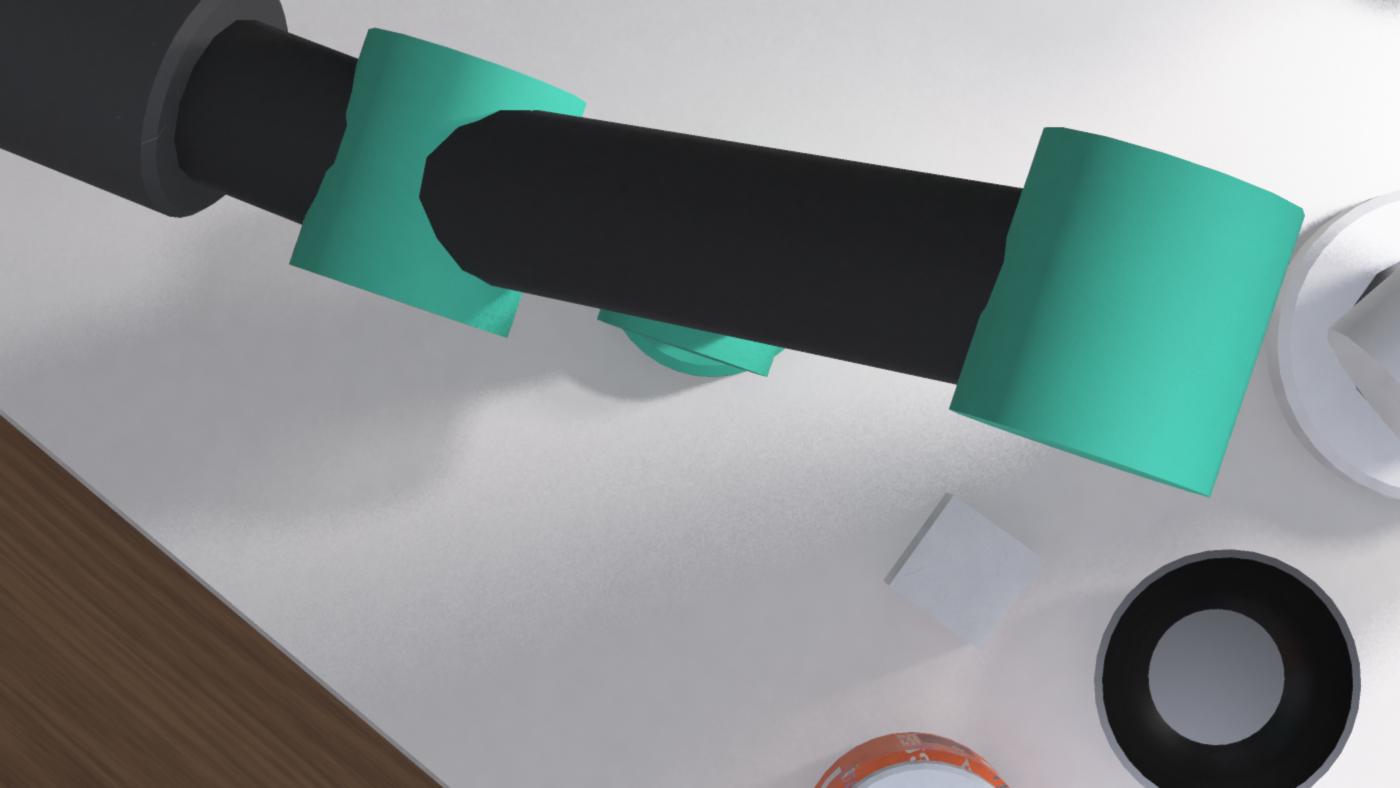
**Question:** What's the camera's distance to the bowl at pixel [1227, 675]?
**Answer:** About 138 cm from the camera.

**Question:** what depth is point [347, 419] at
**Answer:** Somewhere near 138 cm.

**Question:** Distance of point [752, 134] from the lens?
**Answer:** The camera is 138 cm from point [752, 134].

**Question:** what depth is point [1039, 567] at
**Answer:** 134 cm, roughly.

